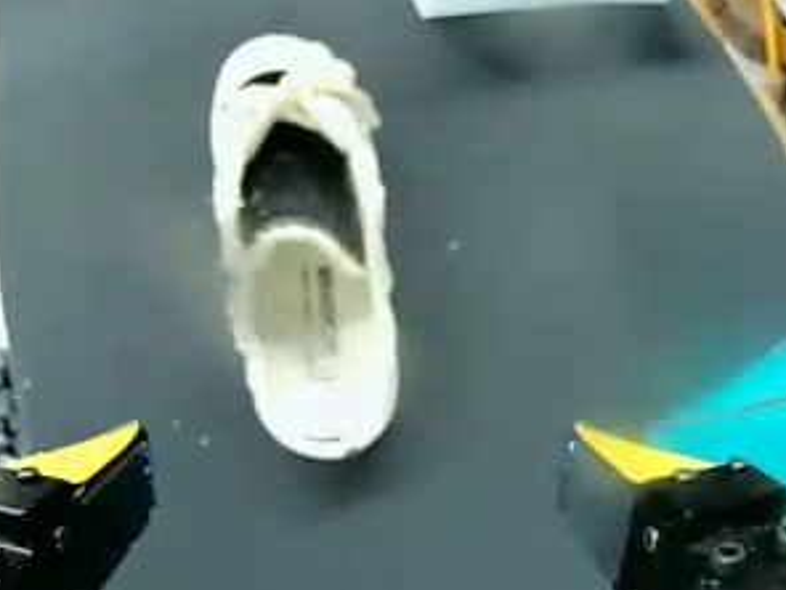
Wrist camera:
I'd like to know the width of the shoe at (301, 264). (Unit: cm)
The breadth of the shoe at (301, 264) is about 7.8 cm.
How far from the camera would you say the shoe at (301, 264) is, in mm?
The range from the camera to the shoe at (301, 264) is 307 mm.
